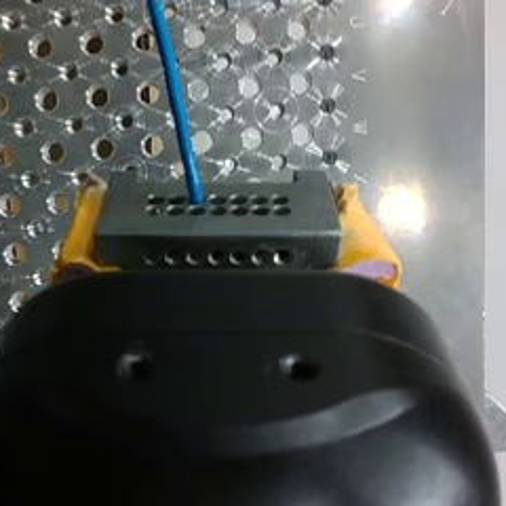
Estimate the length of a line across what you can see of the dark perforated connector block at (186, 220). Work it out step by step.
Physical span: about 4.6 cm
Endpoints: (99, 221), (335, 219)
Apparent span = sqrt((335 - 99)^2 + (221 - 219)^2) = 236 px
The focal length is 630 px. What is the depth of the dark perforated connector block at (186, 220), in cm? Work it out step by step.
Distance = focal length * physical span / apparent span = 630 * 4.6 / 236 = 12.3 cm
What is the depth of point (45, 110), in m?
0.250
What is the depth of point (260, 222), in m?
0.121
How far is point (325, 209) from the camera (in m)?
0.125
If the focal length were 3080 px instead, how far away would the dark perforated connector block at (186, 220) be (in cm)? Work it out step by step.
Distance = focal length * physical span / apparent span = 3080 * 4.6 / 236 = 60.0 cm
